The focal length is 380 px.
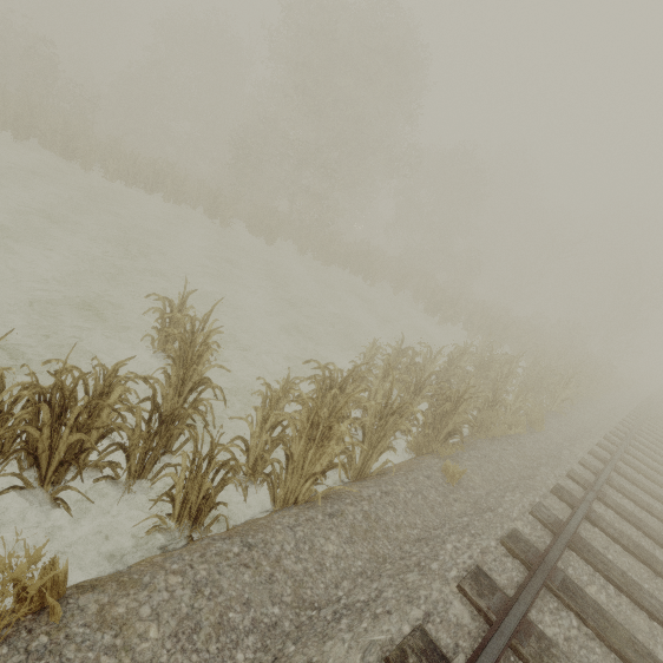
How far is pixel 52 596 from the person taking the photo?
2.57m

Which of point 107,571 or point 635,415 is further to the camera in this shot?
point 635,415

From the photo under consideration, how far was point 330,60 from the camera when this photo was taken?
19.9 meters

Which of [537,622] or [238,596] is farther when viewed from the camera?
[537,622]

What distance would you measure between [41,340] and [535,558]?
25.6ft

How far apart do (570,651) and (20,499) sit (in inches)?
220

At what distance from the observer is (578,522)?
541cm

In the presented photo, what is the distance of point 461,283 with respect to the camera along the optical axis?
30826 mm

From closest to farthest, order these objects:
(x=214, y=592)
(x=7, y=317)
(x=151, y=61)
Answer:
(x=214, y=592)
(x=7, y=317)
(x=151, y=61)

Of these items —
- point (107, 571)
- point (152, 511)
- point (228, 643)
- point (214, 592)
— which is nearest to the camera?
point (228, 643)

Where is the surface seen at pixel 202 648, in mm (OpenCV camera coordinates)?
(-853, 2098, 2586)

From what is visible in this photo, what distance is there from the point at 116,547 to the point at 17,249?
8075mm

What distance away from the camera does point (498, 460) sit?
702cm

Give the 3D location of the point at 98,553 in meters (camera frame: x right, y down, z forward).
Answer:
(-2.23, 2.13, 3.74)

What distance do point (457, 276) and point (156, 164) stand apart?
23.2 m

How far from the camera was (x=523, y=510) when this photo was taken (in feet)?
18.2

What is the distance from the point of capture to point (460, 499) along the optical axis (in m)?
5.38

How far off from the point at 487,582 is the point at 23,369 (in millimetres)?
6567

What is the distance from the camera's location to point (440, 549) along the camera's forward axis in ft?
13.8

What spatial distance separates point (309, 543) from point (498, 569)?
2219 mm

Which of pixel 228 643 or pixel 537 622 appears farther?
pixel 537 622

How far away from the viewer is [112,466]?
394 centimetres

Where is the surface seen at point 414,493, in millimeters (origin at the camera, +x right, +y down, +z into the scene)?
(1111, 2145, 5052)
